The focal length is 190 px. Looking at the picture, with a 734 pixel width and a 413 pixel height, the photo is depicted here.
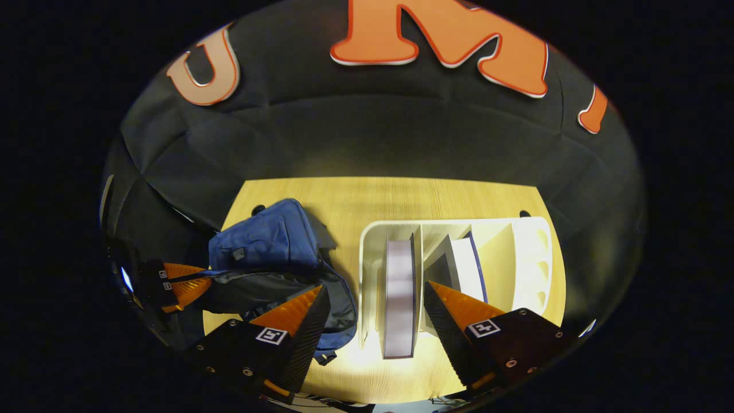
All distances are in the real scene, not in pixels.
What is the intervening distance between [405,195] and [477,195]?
9.13 inches

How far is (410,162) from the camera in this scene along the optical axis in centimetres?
46.1

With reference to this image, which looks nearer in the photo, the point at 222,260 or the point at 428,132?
the point at 222,260

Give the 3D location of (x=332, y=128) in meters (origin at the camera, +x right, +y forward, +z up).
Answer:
(-0.077, 0.367, 0.209)

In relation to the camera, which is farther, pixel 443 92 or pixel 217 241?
pixel 217 241

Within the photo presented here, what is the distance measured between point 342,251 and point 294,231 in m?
0.132

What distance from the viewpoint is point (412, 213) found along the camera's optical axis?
0.491 meters

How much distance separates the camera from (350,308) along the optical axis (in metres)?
0.316

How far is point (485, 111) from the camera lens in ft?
0.859

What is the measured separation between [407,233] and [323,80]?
1.088 ft

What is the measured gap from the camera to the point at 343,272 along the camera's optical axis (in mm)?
412

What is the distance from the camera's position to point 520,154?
341mm

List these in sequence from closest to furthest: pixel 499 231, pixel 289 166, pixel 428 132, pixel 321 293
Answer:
1. pixel 321 293
2. pixel 499 231
3. pixel 428 132
4. pixel 289 166

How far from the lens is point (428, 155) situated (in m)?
0.429

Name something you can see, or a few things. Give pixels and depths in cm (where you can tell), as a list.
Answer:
- light wooden bench (367, 198): 52.0 cm
- white plastic bookshelf (530, 258)

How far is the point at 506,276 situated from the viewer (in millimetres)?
239

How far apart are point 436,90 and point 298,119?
0.288 meters

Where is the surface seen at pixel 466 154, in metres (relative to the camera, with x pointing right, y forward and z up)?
(0.251, 0.401, 0.164)
